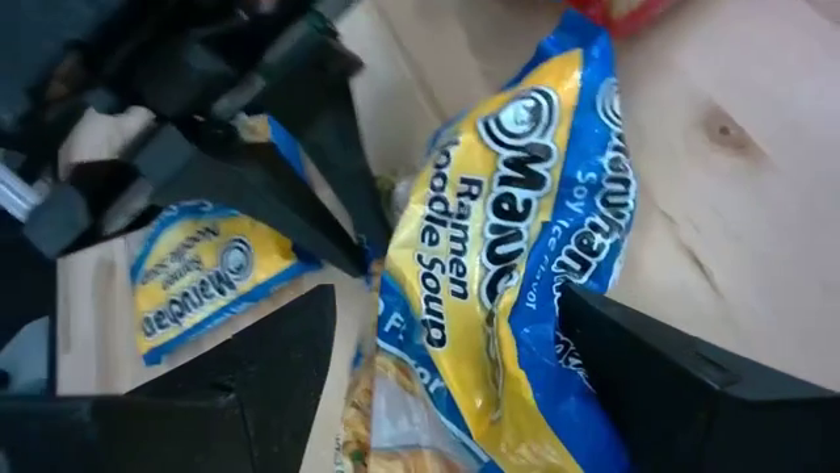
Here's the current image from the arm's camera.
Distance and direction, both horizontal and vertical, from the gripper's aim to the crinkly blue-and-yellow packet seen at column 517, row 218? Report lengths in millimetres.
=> Right 16 mm and up 19 mm.
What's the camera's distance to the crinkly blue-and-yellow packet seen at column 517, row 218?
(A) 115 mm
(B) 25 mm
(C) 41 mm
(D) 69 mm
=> (A) 115 mm
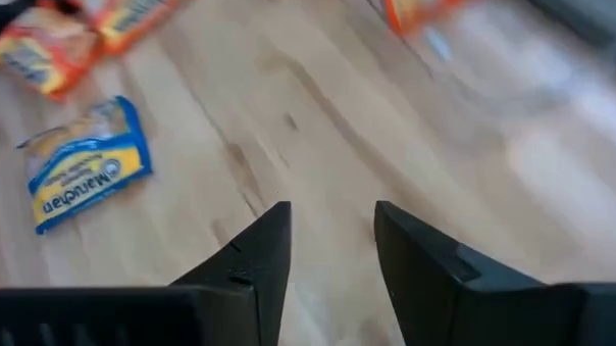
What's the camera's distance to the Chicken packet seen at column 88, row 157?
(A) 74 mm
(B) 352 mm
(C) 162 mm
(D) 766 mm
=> (B) 352 mm
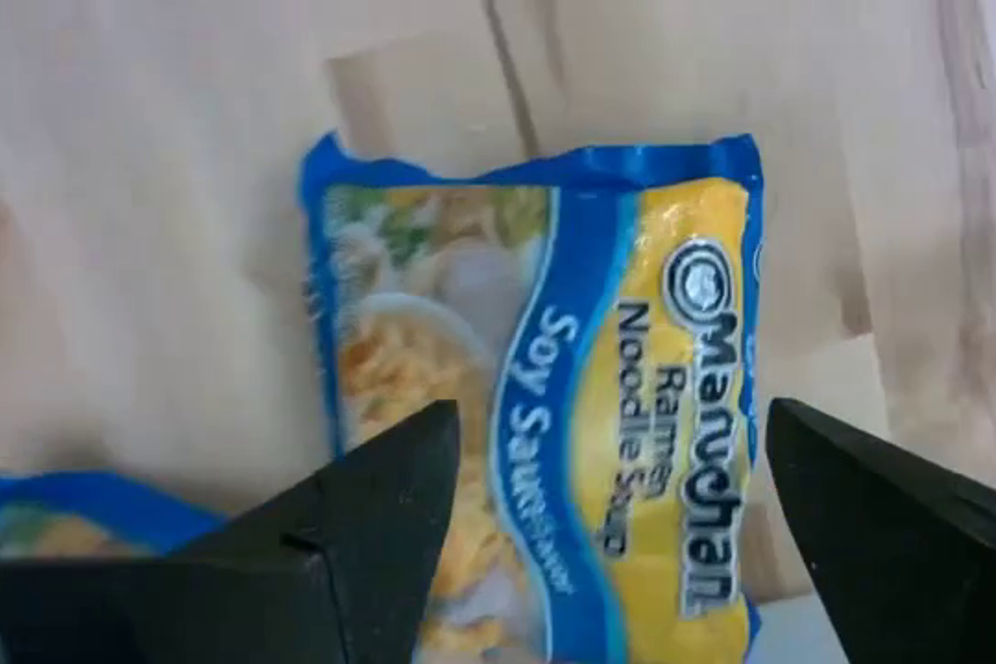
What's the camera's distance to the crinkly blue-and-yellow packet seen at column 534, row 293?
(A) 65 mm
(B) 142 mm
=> (B) 142 mm
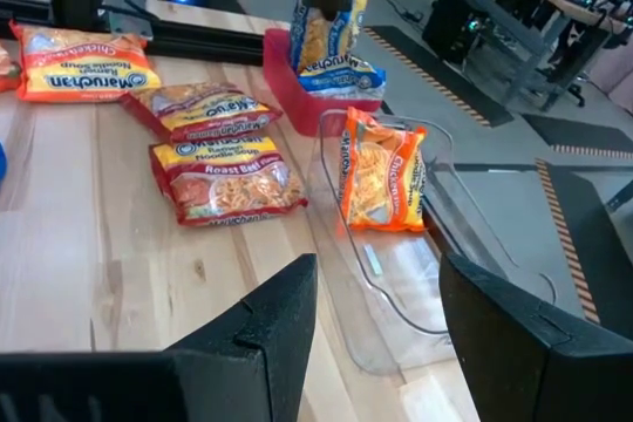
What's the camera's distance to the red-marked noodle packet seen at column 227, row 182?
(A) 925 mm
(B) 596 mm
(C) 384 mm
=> (C) 384 mm
